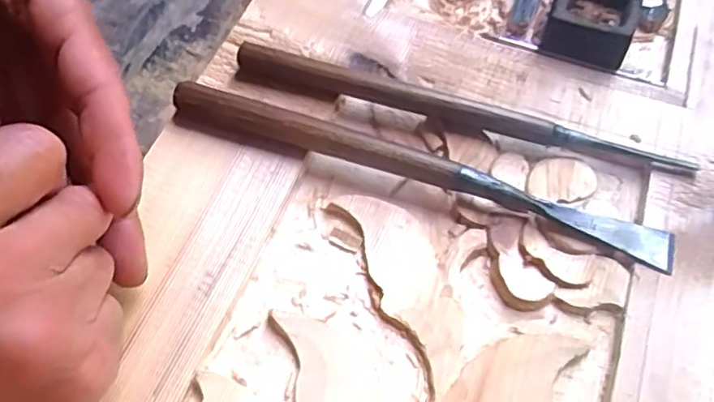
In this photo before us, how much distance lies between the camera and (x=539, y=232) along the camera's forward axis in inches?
11.98

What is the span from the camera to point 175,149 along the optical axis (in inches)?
12.62

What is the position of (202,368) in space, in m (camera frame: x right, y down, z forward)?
(-0.067, 0.072, 0.268)

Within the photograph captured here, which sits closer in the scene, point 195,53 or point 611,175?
point 611,175

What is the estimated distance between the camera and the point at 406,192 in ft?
1.055

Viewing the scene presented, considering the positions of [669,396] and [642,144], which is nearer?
[669,396]

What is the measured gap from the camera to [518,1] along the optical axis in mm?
386

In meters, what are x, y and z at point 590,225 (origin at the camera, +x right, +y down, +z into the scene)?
(0.112, 0.012, 0.297)

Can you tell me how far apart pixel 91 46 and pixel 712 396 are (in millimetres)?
290

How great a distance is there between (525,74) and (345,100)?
104mm

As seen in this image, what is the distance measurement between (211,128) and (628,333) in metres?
0.224

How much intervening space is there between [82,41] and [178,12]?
0.207m

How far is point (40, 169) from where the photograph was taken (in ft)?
0.653

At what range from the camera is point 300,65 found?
333 mm

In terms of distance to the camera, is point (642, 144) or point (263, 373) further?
point (642, 144)

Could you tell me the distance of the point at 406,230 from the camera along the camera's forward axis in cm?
30.2

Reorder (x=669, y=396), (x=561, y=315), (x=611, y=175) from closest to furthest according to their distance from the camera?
1. (x=669, y=396)
2. (x=561, y=315)
3. (x=611, y=175)

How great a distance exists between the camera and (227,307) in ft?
0.917

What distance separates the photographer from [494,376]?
268 millimetres

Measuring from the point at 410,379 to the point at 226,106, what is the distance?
159 millimetres

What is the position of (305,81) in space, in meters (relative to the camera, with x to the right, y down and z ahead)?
(-0.028, -0.064, 0.334)

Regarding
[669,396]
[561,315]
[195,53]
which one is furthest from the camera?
[195,53]

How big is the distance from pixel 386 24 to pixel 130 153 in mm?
197
